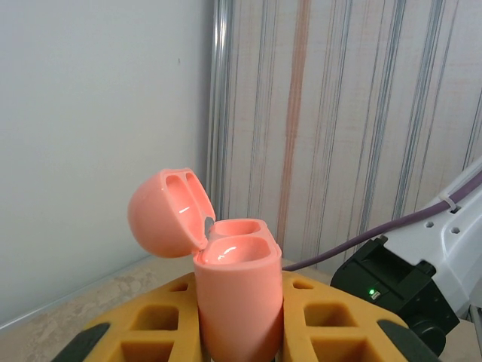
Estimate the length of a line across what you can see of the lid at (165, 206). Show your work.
Physical size ≈ 2.0 cm
Opposite edges: (151, 177), (189, 253)
Size in pixels = √((189 - 151)² + (253 - 177)²) = 85 px
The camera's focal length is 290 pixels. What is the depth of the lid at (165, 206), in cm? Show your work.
Distance = focal length × physical size / size in pixels = 290 × 2.0 / 85 = 6.8 cm
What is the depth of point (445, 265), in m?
0.214
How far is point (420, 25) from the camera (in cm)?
63.7
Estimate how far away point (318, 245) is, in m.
0.834
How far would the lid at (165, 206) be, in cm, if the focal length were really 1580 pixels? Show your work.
Distance = focal length × physical size / size in pixels = 1580 × 2.0 / 85 = 37.2 cm
